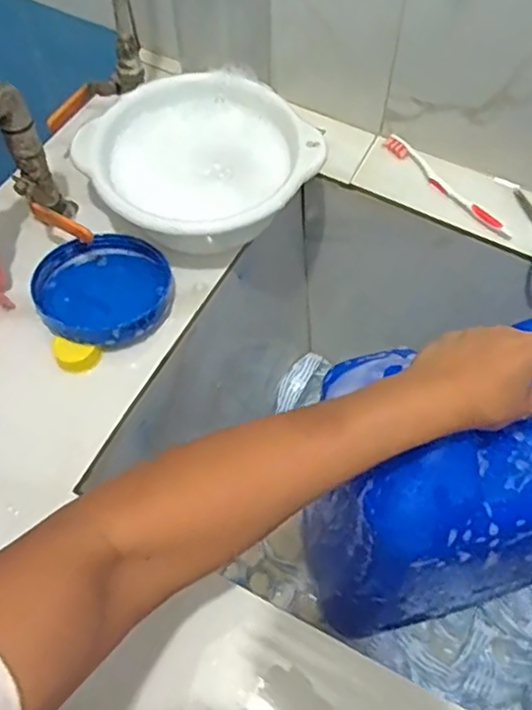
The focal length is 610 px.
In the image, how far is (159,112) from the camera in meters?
0.642

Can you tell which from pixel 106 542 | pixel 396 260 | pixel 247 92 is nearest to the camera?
pixel 106 542

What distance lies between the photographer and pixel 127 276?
599 millimetres

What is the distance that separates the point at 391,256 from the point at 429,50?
36.8 centimetres

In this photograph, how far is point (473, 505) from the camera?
0.427m

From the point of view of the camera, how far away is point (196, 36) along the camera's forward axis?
64.7 centimetres

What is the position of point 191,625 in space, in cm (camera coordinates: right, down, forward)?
(-5.4, 19.8, 46.7)

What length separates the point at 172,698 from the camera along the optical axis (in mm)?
449

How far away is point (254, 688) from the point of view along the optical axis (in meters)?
0.456

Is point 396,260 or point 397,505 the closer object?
point 397,505

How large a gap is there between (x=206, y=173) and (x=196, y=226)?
8.0cm

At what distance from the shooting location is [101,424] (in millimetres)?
540

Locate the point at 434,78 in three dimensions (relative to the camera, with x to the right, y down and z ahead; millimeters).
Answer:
(171, -281, 602)

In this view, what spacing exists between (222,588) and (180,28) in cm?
54.7

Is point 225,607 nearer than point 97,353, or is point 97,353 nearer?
point 225,607

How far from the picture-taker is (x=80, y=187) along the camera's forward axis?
2.242ft

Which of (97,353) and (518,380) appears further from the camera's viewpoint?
(97,353)

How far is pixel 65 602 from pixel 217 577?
230 mm

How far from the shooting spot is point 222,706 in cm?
45.1

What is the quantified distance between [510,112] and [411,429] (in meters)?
0.408

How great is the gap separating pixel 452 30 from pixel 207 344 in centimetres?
38.6

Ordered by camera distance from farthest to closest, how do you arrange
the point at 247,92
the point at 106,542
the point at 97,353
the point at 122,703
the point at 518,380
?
the point at 247,92
the point at 97,353
the point at 122,703
the point at 518,380
the point at 106,542

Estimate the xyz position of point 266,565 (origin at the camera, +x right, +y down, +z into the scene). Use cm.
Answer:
(0.1, 28.9, 86.6)
